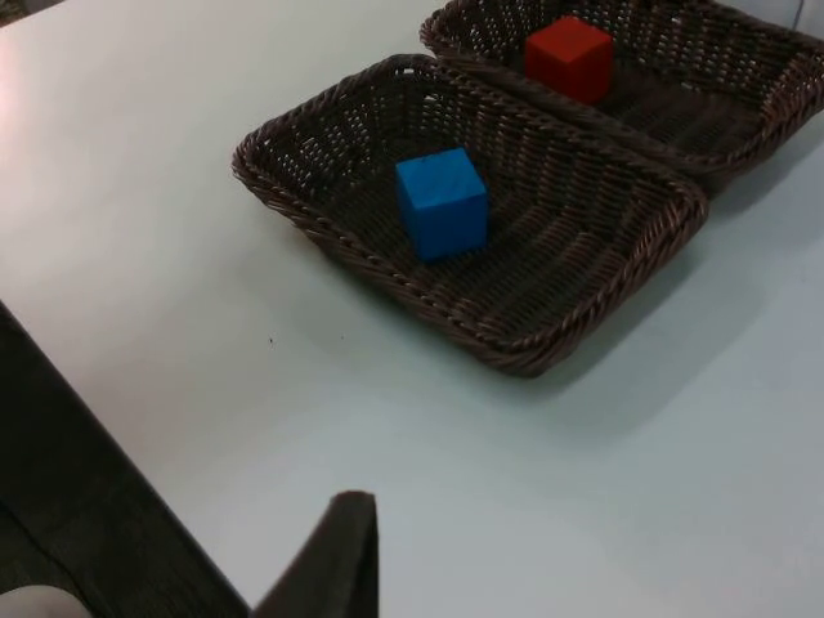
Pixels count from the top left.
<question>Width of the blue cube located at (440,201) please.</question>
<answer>Around 2.4 inches</answer>
